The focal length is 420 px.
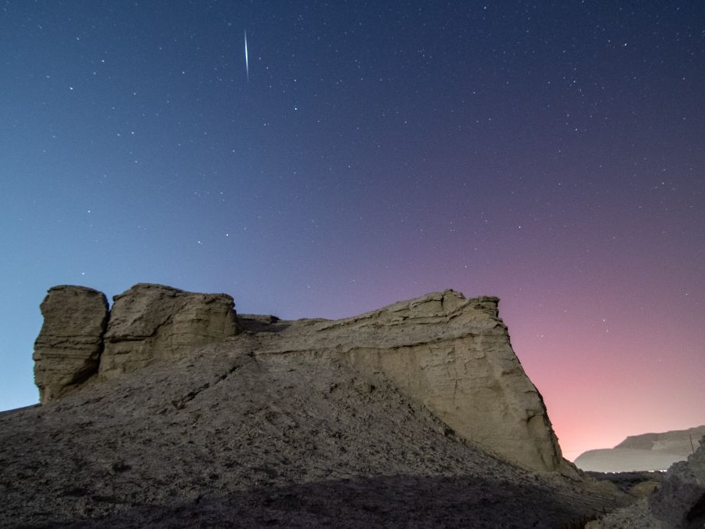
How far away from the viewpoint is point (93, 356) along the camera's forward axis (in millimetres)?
19473

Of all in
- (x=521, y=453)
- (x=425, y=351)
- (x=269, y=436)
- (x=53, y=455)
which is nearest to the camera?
(x=53, y=455)

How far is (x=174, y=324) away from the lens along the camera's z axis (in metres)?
20.0

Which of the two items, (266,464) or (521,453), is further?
(521,453)

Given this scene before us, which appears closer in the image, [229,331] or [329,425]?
[329,425]

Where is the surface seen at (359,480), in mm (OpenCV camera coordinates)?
(185, 5379, 10330)

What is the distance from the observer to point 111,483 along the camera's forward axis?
8895 millimetres

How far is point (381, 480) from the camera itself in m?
10.6

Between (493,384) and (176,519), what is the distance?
39.4 feet

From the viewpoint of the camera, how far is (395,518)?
8.43 meters

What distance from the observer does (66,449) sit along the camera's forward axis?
421 inches

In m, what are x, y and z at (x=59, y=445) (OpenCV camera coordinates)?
(-7.42, 4.65, 10.95)

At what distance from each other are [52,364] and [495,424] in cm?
1902

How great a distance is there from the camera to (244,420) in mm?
12987

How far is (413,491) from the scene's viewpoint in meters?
10.1

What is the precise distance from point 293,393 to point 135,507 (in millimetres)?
7914

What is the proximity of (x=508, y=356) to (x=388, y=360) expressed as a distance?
16.5 ft

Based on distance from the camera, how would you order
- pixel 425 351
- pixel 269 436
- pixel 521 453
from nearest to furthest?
pixel 269 436 < pixel 521 453 < pixel 425 351

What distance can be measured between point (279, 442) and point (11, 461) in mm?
6111

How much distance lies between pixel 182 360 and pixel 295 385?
5595 millimetres

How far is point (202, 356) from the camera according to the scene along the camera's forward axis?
1853 cm

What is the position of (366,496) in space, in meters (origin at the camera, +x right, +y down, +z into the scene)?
(0.33, 5.27, 9.44)

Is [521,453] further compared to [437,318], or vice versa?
[437,318]
